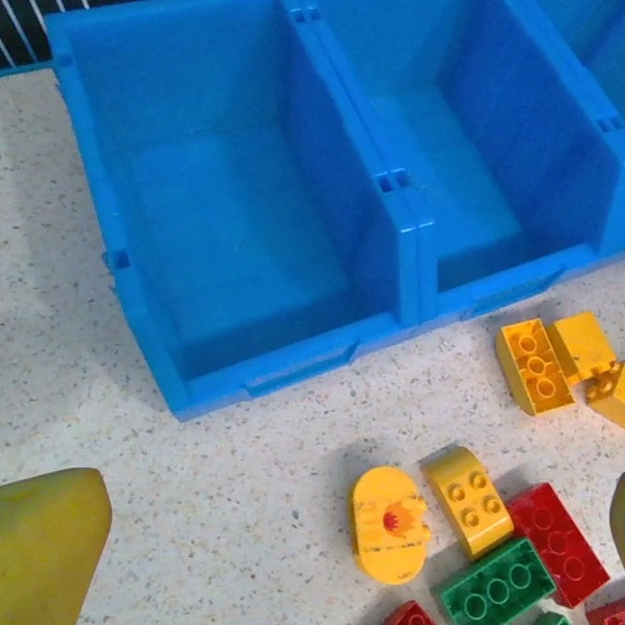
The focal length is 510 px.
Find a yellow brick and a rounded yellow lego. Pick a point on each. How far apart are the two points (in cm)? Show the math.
Yellow brick: at (478, 517), depth ≈ 30.2 cm
Rounded yellow lego: at (392, 537), depth ≈ 28.5 cm
Offset in the image plane ≈ 5.3 cm
Depth offset = 30.2 - 28.5 = 1.7 cm
Total distance = sqrt(offset in the image plane^2 + depth offset^2) = sqrt(5.3^2 + 1.7^2) = 5.6 cm
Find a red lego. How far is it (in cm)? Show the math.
Position in the image: (539, 514)
Opposite edges: (539, 555), (578, 530)
Size in the image = sqrt((578 - 539)^2 + (555 - 530)^2) = 46 px
Real size ≈ 2.9 cm
Distance = focal length * real size / size in the image = 510 * 2.9 / 46 = 32.2 cm
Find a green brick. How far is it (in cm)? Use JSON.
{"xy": [508, 580], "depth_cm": 29.2}
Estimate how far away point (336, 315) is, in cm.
36.2
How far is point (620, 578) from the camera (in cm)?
32.0
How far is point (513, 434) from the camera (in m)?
0.349
